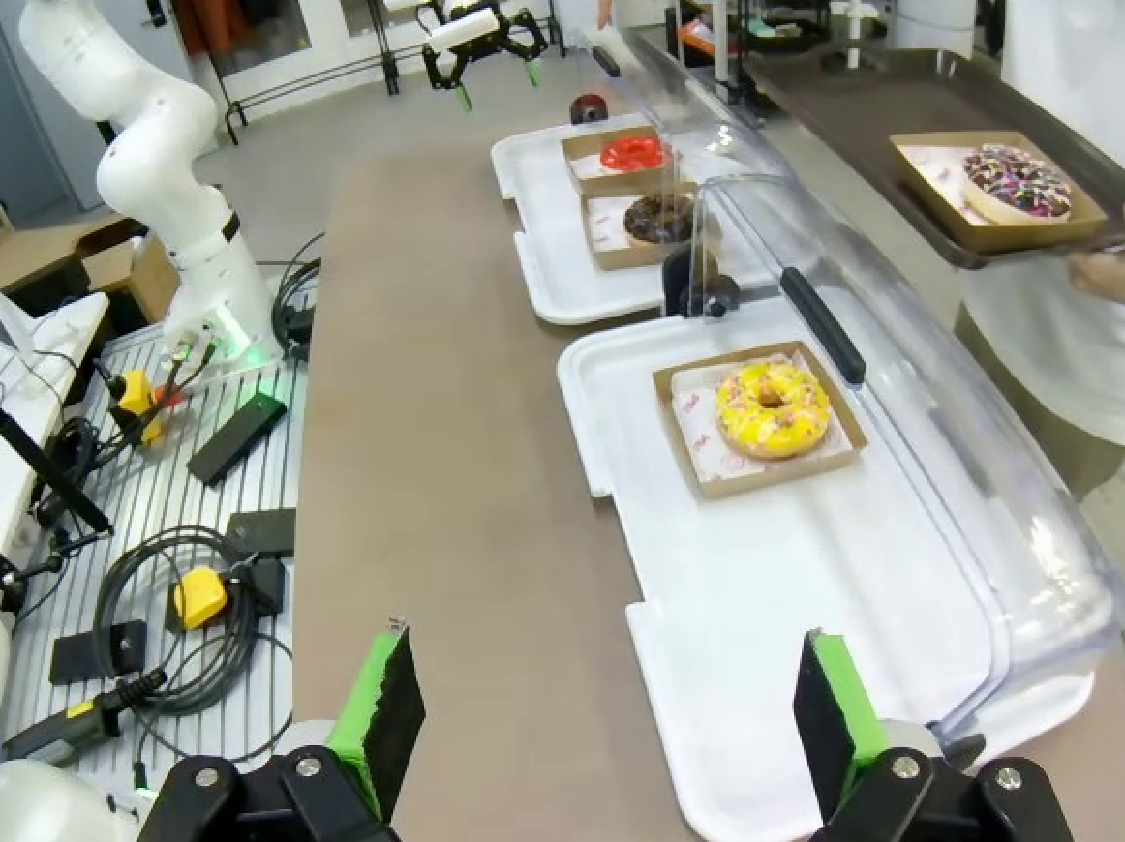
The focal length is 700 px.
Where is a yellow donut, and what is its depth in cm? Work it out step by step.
Location: (771, 405)
Edges: (717, 410), (829, 410)
Size in the image = 829 - 717 = 112 px
Real size ~ 9.3 cm
Depth = focal length * real size / size in the image = 700 * 9.3 / 112 = 58.1 cm
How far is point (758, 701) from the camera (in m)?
0.436
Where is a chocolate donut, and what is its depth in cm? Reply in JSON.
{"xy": [659, 217], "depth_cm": 76.4}
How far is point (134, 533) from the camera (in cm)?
79.2
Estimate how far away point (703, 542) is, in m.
0.519
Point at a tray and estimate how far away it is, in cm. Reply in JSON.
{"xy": [719, 633], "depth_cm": 47.1}
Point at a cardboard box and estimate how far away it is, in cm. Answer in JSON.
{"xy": [783, 469], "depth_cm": 53.0}
